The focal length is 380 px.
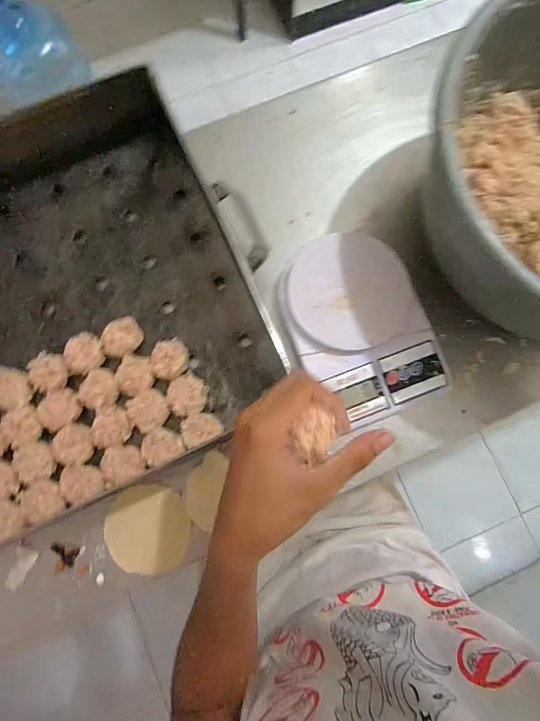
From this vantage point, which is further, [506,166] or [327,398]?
[506,166]

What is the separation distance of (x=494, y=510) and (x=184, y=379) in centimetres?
127.5

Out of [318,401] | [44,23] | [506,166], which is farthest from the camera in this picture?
[44,23]

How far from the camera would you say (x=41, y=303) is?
0.457m

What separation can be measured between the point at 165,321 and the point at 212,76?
161.7 cm

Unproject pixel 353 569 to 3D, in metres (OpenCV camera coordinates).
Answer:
(0.108, 0.272, 0.494)

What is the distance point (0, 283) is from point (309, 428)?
43.1cm

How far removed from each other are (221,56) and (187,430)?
177.5cm

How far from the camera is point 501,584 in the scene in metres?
1.216

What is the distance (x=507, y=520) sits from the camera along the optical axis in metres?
1.238

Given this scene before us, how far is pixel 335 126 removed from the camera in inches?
20.21

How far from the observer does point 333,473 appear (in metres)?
0.255

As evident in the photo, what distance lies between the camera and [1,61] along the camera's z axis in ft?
3.614

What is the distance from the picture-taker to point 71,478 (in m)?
0.392

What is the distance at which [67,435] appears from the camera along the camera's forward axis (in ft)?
1.325

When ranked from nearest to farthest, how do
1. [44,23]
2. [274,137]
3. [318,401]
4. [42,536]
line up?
[318,401], [42,536], [274,137], [44,23]

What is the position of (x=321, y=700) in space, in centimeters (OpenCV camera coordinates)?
(4.2, 28.0, 31.3)

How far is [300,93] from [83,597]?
0.683 metres

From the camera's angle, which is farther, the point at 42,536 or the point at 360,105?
the point at 360,105

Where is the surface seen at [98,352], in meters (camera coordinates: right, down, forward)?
(-0.189, -0.009, 0.420)

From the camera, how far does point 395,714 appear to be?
0.275 metres

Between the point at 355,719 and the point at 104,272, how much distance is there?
1.623 ft
